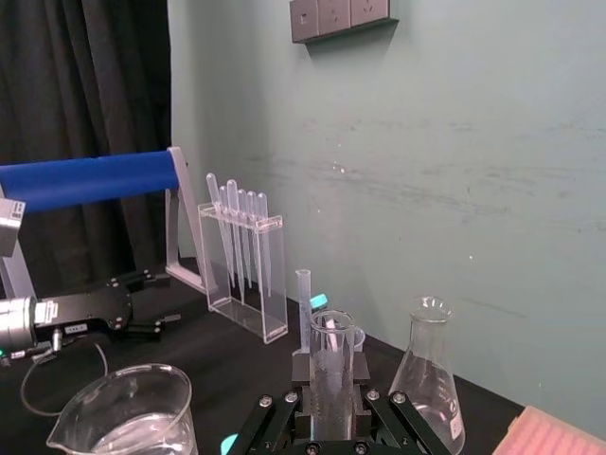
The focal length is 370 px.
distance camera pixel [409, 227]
About 78.3 cm from the camera.
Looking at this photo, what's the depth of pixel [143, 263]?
It's about 99.3 cm away.
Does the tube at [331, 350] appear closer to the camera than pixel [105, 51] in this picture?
yes
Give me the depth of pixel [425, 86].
It's roughly 68.8 cm from the lens.
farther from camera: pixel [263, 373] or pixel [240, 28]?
It's pixel [240, 28].
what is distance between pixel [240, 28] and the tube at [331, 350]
Straight line: 109.7 cm.
